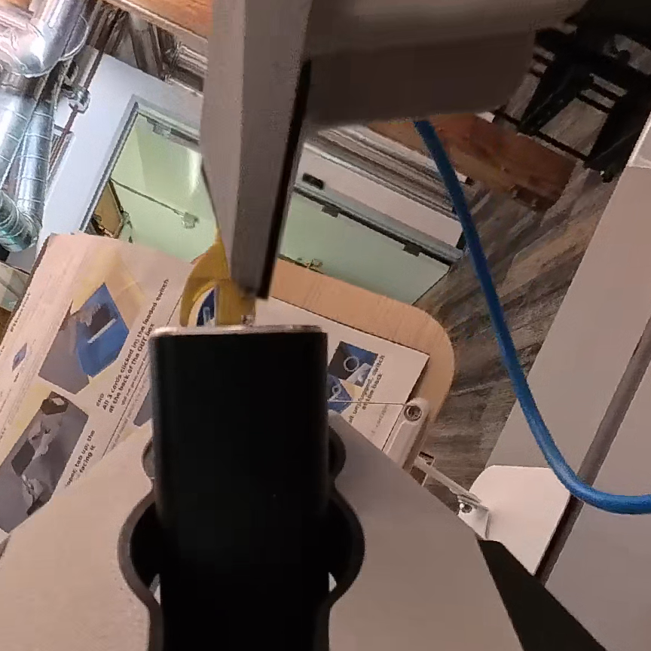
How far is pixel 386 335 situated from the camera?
0.469m

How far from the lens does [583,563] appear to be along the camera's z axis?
0.399 metres

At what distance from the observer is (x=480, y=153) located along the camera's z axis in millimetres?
3130

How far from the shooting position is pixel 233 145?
0.364 feet

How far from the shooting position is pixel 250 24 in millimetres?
104

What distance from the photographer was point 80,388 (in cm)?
49.7

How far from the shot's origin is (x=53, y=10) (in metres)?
3.167

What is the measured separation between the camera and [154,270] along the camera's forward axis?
51.9 centimetres
